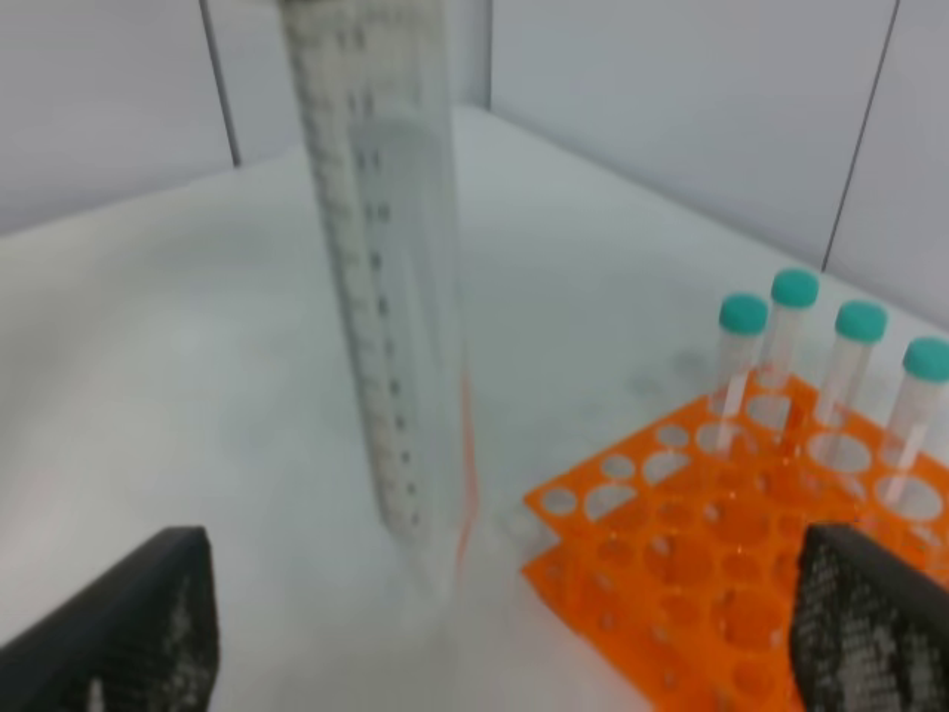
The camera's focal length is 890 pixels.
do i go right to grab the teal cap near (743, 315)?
Yes
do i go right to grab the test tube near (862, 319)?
Yes
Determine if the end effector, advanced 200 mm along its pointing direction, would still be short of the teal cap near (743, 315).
Yes
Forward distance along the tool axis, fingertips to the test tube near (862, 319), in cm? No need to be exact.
28 cm
